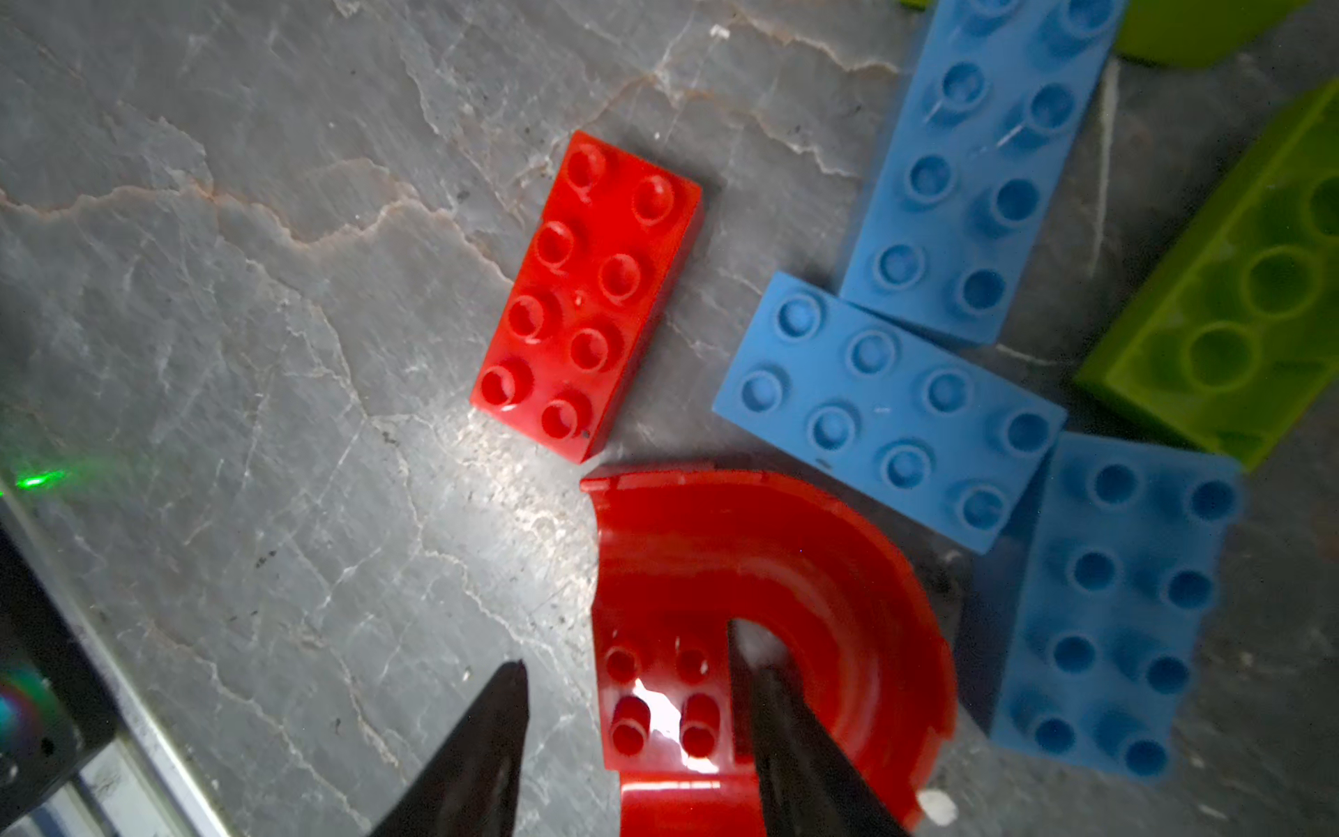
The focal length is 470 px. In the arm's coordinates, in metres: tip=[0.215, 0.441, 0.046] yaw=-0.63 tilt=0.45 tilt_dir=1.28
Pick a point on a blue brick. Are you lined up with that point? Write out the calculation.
Blue brick: at (839, 388)
Going straight down, the gripper lands at: (647, 648)
Offset right in the picture ≈ 0.041 m
Offset up in the picture ≈ 0.056 m
Picture right, in the arm's axes = (cos(yaw), sin(yaw)) = (cos(-0.63), sin(-0.63)) = (0.808, -0.589)
Picture up, in the arm's axes = (-sin(yaw), cos(yaw)) = (0.589, 0.808)
Move = offset right × picture right + offset up × picture up = 0.041 × (0.808, -0.589) + 0.056 × (0.589, 0.808) = (0.066, 0.021) m
Target = tip + move = (0.215, 0.441) + (0.066, 0.021) = (0.281, 0.462) m
Distance to move = √(0.066² + 0.021²) = 0.069 m
Lined up (within 0.02 m)? 0.069 ≥ 0.02, so no
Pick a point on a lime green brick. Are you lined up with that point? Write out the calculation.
Lime green brick: at (1174, 347)
Going straight down, the gripper lands at: (647, 648)
Offset right in the picture ≈ 0.106 m
Offset up in the picture ≈ 0.064 m
Picture right, in the arm's axes = (cos(yaw), sin(yaw)) = (cos(-0.63), sin(-0.63)) = (0.808, -0.589)
Picture up, in the arm's axes = (-sin(yaw), cos(yaw)) = (0.589, 0.808)
Move = offset right × picture right + offset up × picture up = 0.106 × (0.808, -0.589) + 0.064 × (0.589, 0.808) = (0.123, -0.011) m
Target = tip + move = (0.215, 0.441) + (0.123, -0.011) = (0.338, 0.430) m
Distance to move = √(0.123² + (-0.011)²) = 0.123 m
Lined up (within 0.02 m)? 0.123 ≥ 0.02, so no
